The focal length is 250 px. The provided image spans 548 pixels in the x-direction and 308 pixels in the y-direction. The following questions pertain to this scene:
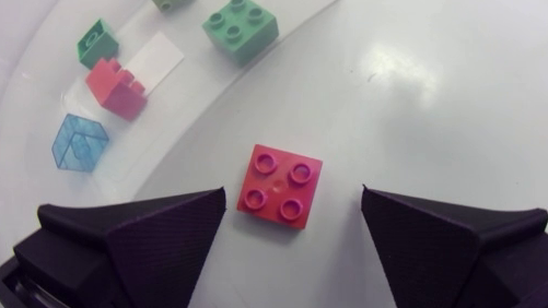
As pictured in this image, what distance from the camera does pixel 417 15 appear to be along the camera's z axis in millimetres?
130

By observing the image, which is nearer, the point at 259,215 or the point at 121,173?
the point at 259,215

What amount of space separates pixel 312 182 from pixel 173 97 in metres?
0.10

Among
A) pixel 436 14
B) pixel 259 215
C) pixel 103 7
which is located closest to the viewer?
pixel 259 215

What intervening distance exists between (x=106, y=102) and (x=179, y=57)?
0.06 m

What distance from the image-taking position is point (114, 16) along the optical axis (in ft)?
0.56

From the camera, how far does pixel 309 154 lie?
0.13m

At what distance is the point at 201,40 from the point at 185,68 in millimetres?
22

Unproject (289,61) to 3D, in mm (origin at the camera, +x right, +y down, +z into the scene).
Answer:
(8, -54, 137)

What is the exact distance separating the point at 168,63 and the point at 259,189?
0.11m

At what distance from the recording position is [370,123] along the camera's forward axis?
124mm

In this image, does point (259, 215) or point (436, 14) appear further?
point (436, 14)

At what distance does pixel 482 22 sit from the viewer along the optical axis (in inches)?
4.78

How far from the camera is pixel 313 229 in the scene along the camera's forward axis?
120mm

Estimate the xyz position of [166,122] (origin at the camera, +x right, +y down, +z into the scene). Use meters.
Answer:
(-0.066, -0.018, 0.142)

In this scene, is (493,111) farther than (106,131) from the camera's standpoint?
No

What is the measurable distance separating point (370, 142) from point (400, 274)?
0.238 ft

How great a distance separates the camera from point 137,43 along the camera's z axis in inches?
6.23

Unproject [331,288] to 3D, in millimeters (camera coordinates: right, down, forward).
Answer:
(29, 71, 114)

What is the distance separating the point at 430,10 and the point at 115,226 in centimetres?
20.7

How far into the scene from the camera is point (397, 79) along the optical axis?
0.413ft

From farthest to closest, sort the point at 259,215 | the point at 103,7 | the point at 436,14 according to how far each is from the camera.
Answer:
1. the point at 103,7
2. the point at 436,14
3. the point at 259,215

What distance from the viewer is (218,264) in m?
0.12
